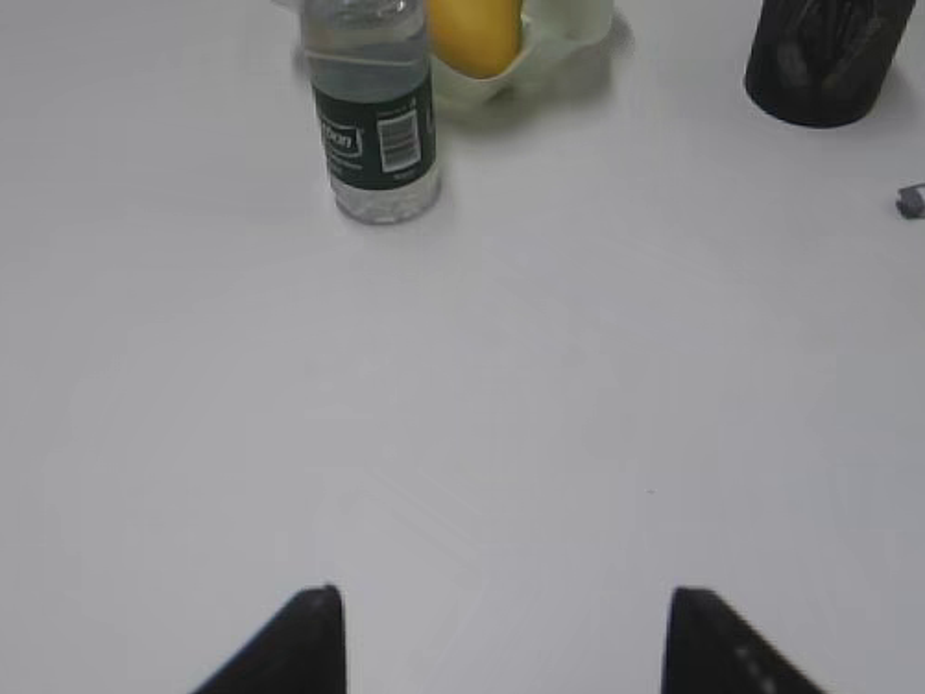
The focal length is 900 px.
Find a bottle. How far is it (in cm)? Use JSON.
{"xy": [364, 45], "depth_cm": 39.1}
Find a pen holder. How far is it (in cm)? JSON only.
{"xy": [820, 59], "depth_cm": 49.6}
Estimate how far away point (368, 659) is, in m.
0.331
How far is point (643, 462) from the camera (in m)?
0.384
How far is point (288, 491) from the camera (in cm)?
37.3
